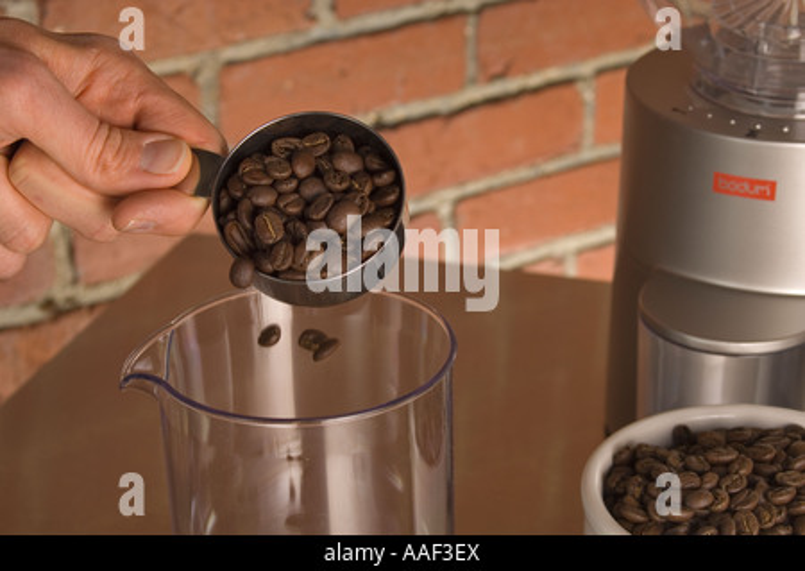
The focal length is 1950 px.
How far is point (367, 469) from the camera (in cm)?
66.9
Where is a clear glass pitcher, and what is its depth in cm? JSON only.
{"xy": [303, 416], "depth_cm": 73.8}
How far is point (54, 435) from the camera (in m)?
0.844
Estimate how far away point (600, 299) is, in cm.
95.3
